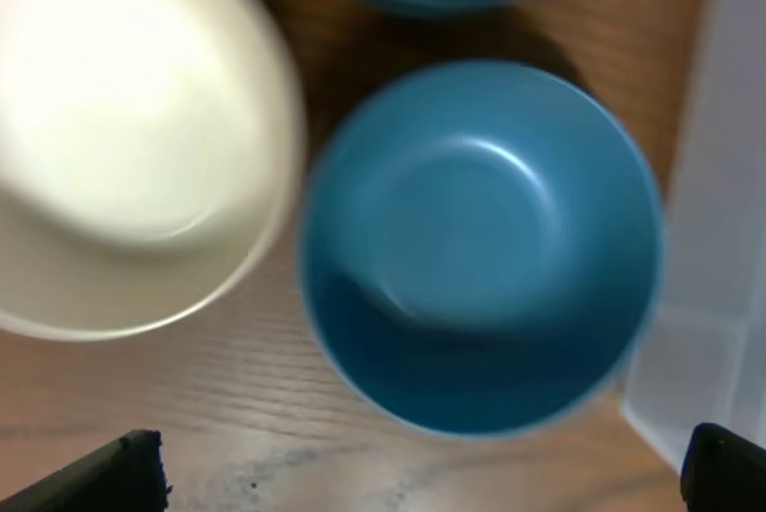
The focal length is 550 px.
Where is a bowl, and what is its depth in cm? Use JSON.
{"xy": [481, 234], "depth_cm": 30.4}
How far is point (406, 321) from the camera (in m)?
0.301
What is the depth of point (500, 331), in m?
0.304
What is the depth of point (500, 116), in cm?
27.4
